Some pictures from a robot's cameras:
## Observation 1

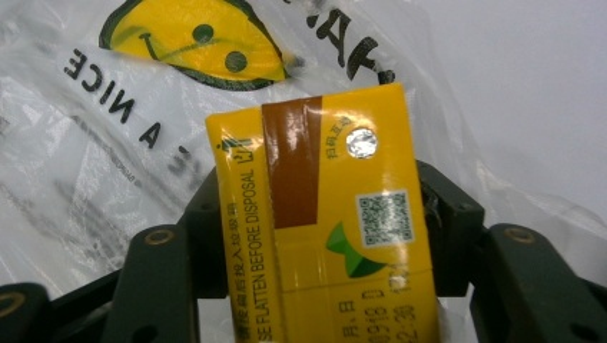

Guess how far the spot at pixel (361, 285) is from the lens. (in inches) 2.7 inches.
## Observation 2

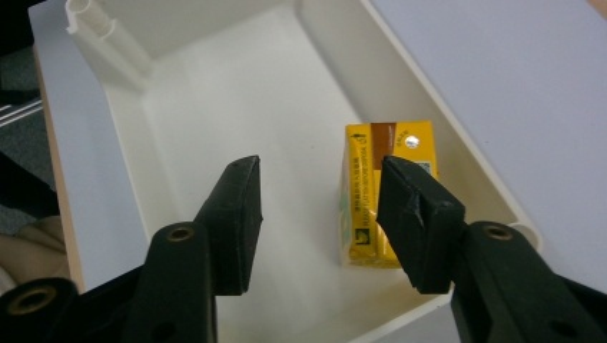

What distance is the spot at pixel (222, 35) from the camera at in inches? 12.0 inches.
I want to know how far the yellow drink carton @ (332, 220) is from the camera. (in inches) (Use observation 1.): 2.8 inches.
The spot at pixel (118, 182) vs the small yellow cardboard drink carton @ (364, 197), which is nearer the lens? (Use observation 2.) The small yellow cardboard drink carton @ (364, 197).
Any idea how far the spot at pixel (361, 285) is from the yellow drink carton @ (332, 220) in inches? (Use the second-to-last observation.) 0.6 inches.
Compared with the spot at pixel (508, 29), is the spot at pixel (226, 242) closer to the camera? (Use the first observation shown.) Yep.
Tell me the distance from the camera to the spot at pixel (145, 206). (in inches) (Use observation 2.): 9.1 inches.
